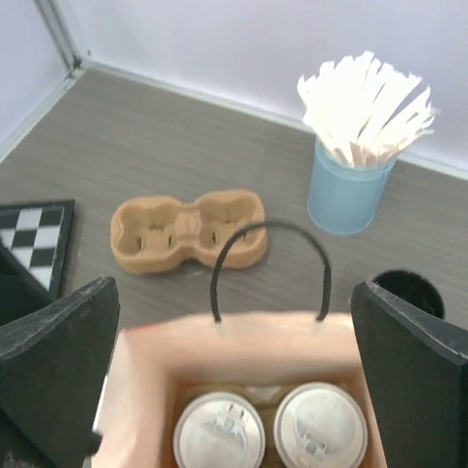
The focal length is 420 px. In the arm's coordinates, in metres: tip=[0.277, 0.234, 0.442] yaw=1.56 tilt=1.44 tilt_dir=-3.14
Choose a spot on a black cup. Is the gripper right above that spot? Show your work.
Black cup: at (404, 283)
Where the gripper would land: (258, 428)
Gap right in the picture ≈ 0.178 m
Gap up in the picture ≈ 0.164 m
Picture right, in the arm's axes = (cos(yaw), sin(yaw)) = (cos(1.56), sin(1.56)) = (0.011, 1.000)
Picture up, in the arm's axes = (-sin(yaw), cos(yaw)) = (-1.000, 0.011)
Move = gap right × picture right + gap up × picture up = 0.178 × (0.011, 1.000) + 0.164 × (-1.000, 0.011) = (-0.162, 0.180) m
New position = tip + move = (0.277, 0.234) + (-0.162, 0.180) = (0.115, 0.414) m
Length of the move = √((-0.162)² + 0.180²) = 0.242 m
Lined up (within 0.02 m)? 0.242 ≥ 0.02, so no
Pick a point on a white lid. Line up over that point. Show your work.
White lid: at (321, 429)
Where the gripper would land: (258, 428)
Gap right in the picture ≈ 0.060 m
Gap up in the picture ≈ -0.002 m
Picture right, in the arm's axes = (cos(yaw), sin(yaw)) = (cos(1.56), sin(1.56)) = (0.011, 1.000)
Picture up, in the arm's axes = (-sin(yaw), cos(yaw)) = (-1.000, 0.011)
Move = gap right × picture right + gap up × picture up = 0.060 × (0.011, 1.000) + (-0.002) × (-1.000, 0.011) = (0.003, 0.060) m
New position = tip + move = (0.277, 0.234) + (0.003, 0.060) = (0.280, 0.294) m
Length of the move = √(0.003² + 0.060²) = 0.060 m
Lined up before the move (within 0.02 m)? 0.060 ≥ 0.02, so no
